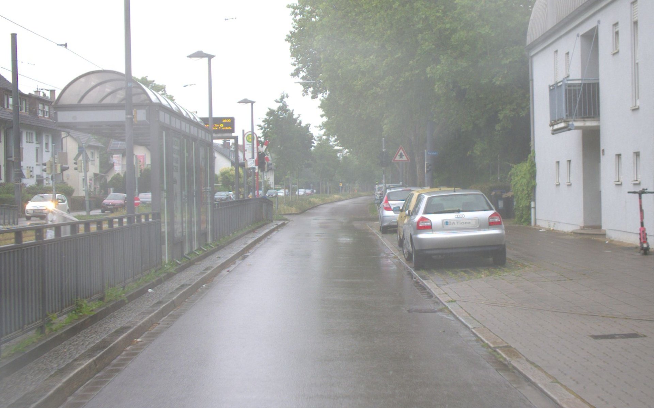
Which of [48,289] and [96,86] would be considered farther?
[96,86]

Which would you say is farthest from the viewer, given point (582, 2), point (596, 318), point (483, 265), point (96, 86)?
point (582, 2)

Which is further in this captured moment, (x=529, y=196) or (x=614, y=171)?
(x=529, y=196)

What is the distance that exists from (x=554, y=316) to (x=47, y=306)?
20.2ft

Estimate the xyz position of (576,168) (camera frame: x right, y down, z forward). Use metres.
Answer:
(6.97, -0.86, 32.33)

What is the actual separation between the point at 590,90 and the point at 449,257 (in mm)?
8877

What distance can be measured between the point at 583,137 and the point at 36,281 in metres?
23.6

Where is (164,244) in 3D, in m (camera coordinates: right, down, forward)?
(-2.35, 0.65, 17.14)

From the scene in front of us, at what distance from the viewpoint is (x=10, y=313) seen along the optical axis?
8852 millimetres

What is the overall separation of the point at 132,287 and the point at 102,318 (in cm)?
235

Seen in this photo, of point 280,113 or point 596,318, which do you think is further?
point 280,113

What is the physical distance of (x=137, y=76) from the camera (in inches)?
698

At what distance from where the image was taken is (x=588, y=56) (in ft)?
99.9

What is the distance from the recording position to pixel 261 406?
27.1ft

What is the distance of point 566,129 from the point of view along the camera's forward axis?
2927 cm

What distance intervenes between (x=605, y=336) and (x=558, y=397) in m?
3.31

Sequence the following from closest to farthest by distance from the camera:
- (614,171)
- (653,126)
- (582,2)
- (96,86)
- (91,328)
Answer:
(91,328), (96,86), (653,126), (614,171), (582,2)

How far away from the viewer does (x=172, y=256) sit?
58.4 feet

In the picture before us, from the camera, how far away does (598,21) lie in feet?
95.2

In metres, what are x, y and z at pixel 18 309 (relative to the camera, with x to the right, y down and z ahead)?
(-2.38, 0.85, 9.09)

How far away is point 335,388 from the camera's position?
8898 mm

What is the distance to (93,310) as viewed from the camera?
1163cm

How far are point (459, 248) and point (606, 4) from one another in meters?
9.80
